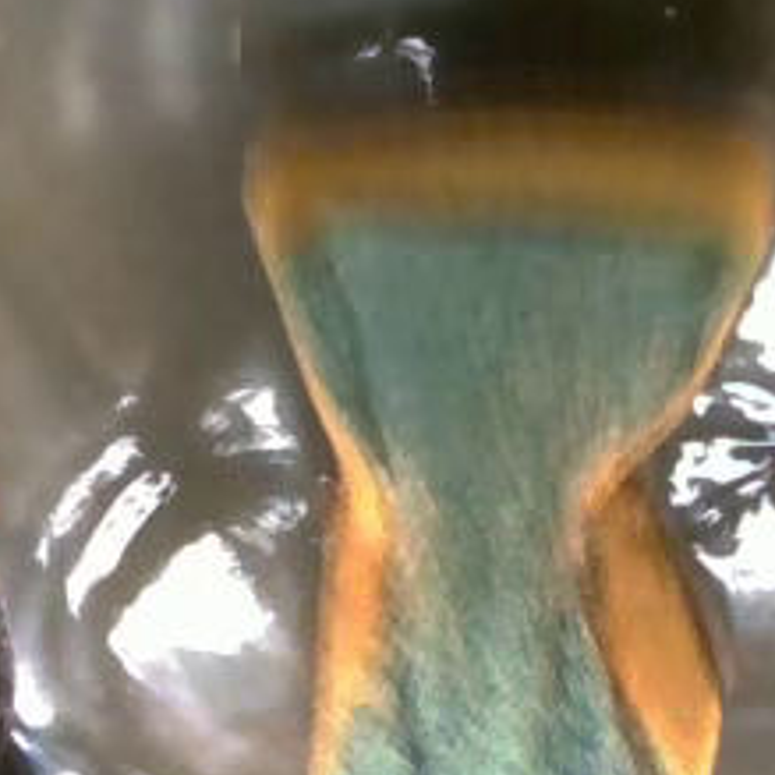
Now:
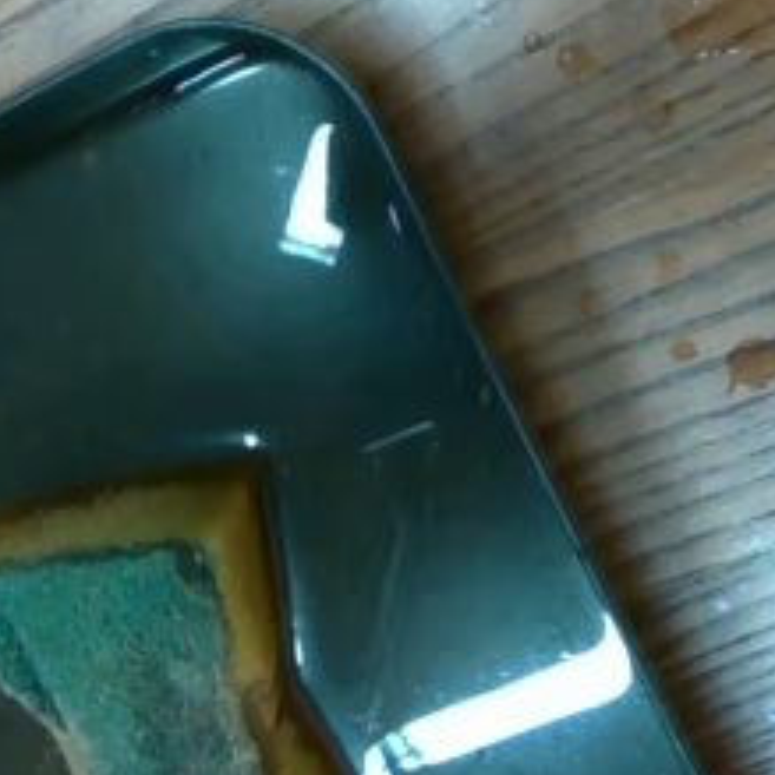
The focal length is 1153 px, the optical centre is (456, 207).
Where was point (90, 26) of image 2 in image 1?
out of view
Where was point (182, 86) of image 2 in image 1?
out of view
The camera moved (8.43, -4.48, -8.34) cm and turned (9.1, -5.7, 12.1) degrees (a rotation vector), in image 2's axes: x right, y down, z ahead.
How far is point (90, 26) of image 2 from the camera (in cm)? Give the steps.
Same point in image 1: out of view, so can't triangulate
Depth by eye ≈ 20.1 cm
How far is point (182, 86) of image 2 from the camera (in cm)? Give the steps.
Same point in image 1: out of view, so can't triangulate
Depth by eye ≈ 20.0 cm
